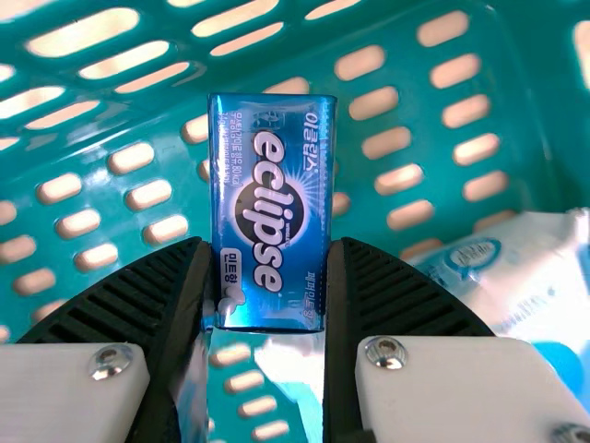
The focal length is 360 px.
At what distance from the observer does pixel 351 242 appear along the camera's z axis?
4.79 inches

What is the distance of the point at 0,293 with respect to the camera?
0.177 metres

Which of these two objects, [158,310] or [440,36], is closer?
[158,310]

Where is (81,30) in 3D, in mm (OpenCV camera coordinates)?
(-49, -42, 81)

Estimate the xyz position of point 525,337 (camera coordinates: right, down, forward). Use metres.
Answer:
(0.083, 0.044, 0.129)

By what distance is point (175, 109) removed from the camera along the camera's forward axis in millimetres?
157

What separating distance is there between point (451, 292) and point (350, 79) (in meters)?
0.097

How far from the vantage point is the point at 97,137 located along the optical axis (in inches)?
6.21

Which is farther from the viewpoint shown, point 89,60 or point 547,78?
point 547,78

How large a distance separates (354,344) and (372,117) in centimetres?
11.1

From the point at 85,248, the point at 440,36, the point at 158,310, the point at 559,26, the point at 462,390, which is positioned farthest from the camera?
the point at 85,248

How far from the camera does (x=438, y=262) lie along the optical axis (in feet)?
0.481

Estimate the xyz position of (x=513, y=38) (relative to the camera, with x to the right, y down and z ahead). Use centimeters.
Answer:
(9.2, -7.4, 14.9)

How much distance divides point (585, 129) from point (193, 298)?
0.522ft

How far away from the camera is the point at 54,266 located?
6.86 inches

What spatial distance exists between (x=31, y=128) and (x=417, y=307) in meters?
0.137

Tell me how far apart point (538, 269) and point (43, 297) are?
22.1 cm

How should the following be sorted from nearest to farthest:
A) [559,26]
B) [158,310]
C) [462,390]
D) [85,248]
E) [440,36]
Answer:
1. [462,390]
2. [158,310]
3. [559,26]
4. [440,36]
5. [85,248]

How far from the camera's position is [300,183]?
11.1cm

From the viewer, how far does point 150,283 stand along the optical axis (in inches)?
3.83

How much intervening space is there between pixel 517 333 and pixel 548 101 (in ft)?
0.317

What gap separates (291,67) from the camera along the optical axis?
0.505 feet

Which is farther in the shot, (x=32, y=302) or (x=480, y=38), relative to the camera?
(x=32, y=302)
